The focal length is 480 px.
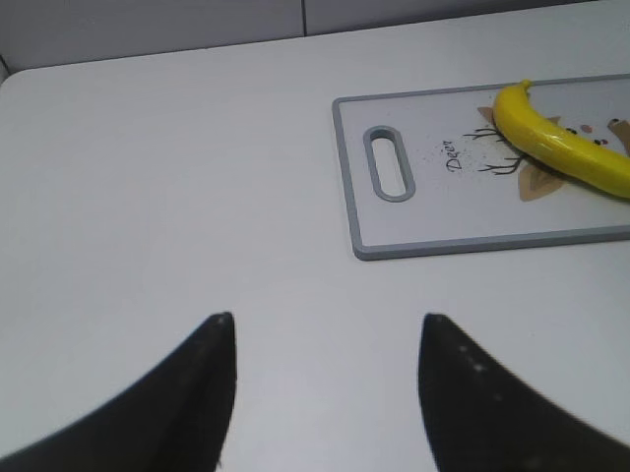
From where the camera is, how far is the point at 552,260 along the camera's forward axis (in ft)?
1.349

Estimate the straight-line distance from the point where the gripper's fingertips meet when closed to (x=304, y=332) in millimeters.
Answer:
264

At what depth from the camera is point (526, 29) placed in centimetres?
64.9

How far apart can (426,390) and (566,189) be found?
40.3 cm

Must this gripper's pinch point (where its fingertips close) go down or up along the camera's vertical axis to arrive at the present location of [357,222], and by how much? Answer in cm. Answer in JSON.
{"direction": "up", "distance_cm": 3.1}

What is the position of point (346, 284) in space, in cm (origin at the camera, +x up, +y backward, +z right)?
(-5.3, -40.5, 2.3)

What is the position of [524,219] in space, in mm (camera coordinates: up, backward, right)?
(2, -432, 183)

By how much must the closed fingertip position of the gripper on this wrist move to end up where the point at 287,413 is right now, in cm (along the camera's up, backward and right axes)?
(-10.2, -21.9, -2.4)

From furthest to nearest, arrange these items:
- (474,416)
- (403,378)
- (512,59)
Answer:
1. (512,59)
2. (403,378)
3. (474,416)

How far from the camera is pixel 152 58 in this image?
25.57 inches

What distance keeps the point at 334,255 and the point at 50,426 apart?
246 millimetres

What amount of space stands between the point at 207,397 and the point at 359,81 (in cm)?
54.3

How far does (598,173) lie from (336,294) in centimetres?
25.6

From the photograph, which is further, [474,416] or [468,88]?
[468,88]

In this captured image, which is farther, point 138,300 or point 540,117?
point 540,117

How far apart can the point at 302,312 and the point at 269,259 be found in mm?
62

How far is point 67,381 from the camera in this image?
1.190ft

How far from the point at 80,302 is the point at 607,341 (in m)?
0.416

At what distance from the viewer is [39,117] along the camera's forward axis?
57.6cm

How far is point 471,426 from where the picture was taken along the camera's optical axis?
0.086 meters

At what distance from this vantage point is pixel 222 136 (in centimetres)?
53.8

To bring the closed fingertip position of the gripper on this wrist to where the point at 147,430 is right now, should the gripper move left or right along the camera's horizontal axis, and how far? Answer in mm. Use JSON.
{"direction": "left", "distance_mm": 27}

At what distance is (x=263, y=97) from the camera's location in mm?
580

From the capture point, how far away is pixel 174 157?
51.8 centimetres

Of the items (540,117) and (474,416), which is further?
(540,117)

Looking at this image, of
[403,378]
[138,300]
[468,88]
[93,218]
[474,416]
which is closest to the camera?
[474,416]

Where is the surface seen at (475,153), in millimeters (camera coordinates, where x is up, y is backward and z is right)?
(68, -489, 159)
